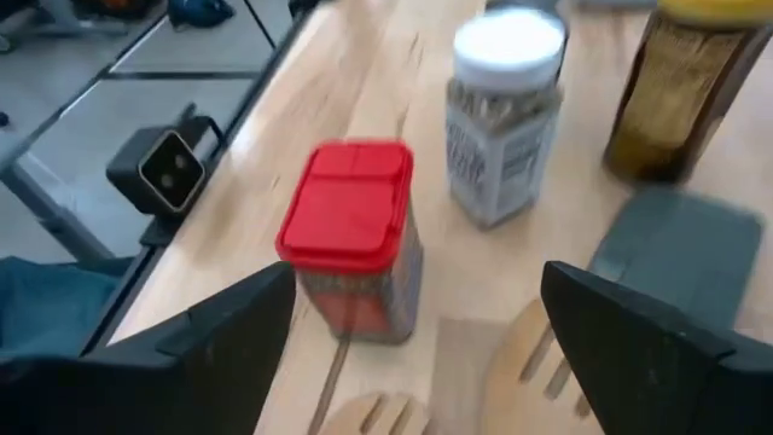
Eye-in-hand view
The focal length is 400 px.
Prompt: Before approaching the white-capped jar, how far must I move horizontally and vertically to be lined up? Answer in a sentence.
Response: Jog 4.1 centimeters right and 3.8 centimeters up.

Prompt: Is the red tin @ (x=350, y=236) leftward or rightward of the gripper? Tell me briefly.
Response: Left.

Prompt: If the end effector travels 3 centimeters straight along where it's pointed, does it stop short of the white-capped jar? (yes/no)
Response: yes

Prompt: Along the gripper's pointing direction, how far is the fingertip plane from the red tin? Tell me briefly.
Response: Looks like 3.8 centimeters.

